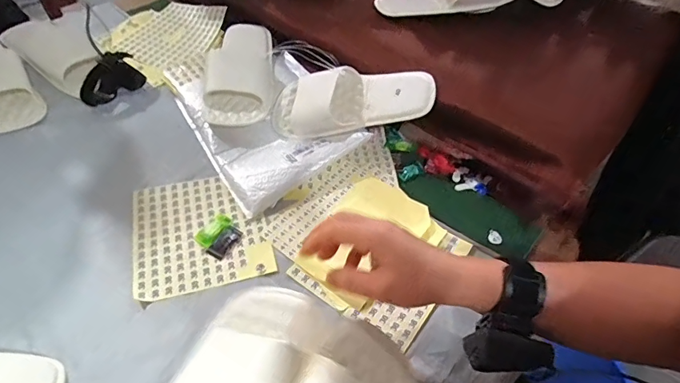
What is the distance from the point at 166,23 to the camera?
821 millimetres

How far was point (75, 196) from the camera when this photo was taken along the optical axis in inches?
21.53

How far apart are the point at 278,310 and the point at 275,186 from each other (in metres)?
0.192

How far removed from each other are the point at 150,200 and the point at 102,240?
0.074 m

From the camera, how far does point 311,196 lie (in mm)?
575

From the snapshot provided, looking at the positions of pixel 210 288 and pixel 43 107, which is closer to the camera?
pixel 210 288

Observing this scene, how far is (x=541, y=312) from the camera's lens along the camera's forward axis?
369mm

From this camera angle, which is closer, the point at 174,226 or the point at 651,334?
the point at 651,334

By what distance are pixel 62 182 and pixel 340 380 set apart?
1.476ft

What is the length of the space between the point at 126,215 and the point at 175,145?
130 mm

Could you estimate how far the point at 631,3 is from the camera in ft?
2.315

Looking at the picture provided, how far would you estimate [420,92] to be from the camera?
23.04 inches

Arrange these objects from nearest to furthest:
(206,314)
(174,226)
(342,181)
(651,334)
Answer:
(651,334) < (206,314) < (174,226) < (342,181)

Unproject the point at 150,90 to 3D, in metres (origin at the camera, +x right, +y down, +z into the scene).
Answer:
(-0.309, -0.164, 0.701)

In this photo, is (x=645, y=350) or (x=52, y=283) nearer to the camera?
(x=645, y=350)

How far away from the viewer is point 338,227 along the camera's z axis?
1.243ft

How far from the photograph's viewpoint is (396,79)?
60.4cm

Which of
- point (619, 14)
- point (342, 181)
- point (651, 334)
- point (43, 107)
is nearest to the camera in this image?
point (651, 334)

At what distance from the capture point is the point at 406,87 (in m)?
0.595

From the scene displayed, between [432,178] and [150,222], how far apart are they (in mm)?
379

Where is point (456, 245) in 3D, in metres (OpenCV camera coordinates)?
(0.145, 0.067, 0.535)

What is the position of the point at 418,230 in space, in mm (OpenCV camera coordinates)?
(101, 50, 551)

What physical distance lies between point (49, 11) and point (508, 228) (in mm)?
1368
